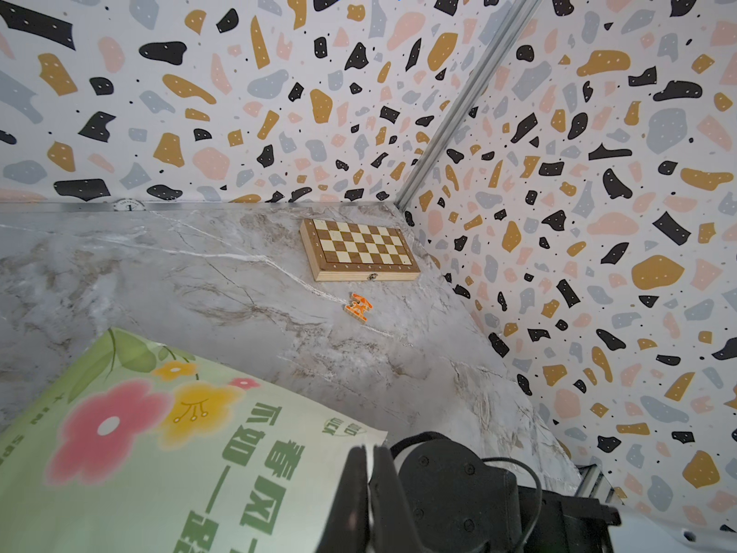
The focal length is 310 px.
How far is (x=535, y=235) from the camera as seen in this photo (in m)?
0.661

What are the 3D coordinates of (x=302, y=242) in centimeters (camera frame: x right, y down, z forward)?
(-12.6, -5.8, 60.2)

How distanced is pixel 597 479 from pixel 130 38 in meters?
0.996

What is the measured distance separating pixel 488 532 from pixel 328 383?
12.78 inches

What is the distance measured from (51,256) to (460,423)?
2.041ft

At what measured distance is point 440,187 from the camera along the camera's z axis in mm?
810

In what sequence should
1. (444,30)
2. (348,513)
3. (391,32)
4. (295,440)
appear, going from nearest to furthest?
1. (348,513)
2. (295,440)
3. (391,32)
4. (444,30)

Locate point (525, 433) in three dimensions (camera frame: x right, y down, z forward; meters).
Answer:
(0.303, 0.282, 0.578)

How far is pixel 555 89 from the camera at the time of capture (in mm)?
602

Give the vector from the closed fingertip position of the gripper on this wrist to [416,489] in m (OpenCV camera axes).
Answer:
(0.027, 0.060, 0.082)

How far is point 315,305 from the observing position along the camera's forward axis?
52.8cm

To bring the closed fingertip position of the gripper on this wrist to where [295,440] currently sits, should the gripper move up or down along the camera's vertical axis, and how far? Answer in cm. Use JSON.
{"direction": "down", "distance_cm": 4.3}

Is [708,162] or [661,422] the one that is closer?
[708,162]

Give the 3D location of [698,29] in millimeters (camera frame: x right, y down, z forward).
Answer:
(488, -341, 471)

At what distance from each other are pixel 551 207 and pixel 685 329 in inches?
11.57

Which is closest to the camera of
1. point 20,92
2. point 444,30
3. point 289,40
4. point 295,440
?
point 295,440

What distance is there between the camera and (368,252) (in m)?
0.628

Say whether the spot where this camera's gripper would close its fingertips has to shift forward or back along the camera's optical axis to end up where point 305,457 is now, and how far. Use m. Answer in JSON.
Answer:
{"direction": "forward", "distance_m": 0.098}

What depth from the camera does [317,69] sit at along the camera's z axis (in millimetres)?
510

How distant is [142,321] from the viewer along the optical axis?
0.394 meters

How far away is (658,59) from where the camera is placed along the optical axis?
0.502m

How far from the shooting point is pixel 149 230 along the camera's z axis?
47.4cm

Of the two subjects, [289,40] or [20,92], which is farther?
[289,40]

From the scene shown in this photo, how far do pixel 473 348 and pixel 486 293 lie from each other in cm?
16.0

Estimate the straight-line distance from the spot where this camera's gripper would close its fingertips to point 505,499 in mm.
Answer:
119

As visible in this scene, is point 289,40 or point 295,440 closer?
point 295,440

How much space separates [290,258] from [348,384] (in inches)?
9.24
